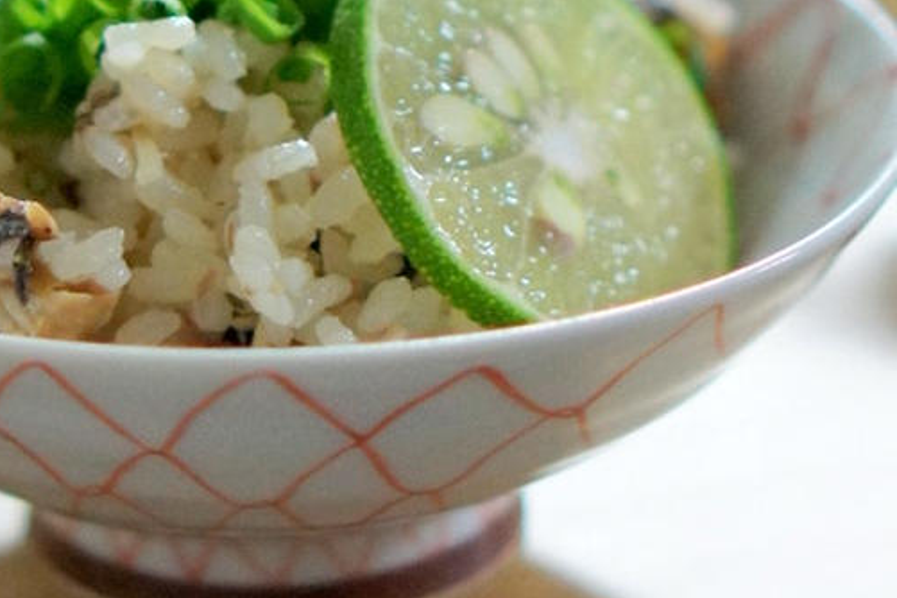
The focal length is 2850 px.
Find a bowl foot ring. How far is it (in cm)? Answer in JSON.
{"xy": [278, 588], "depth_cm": 28.2}
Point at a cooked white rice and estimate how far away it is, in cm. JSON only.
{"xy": [120, 206], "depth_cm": 28.2}
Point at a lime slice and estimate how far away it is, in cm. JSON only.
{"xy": [523, 126], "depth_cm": 28.6}
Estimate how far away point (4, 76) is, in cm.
29.2
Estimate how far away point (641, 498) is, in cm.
30.3
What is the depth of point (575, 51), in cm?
29.9
